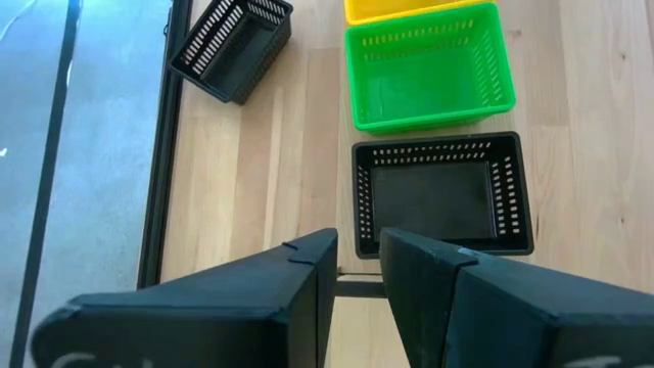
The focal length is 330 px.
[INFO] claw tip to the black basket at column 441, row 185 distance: 306 mm
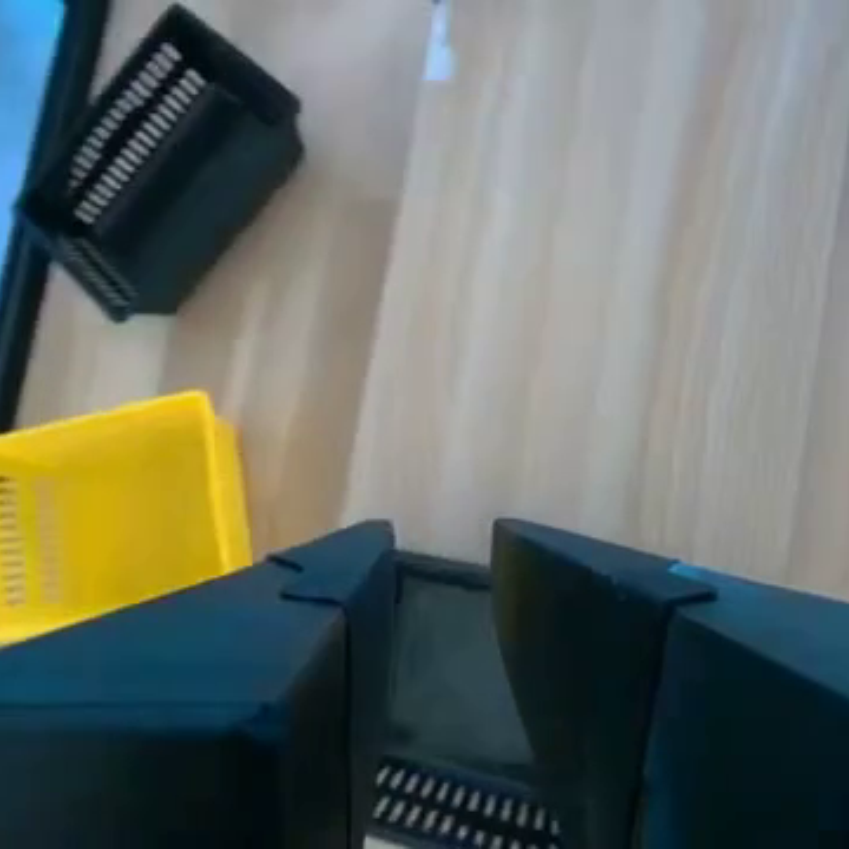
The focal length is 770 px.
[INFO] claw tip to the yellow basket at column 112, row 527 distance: 396 mm
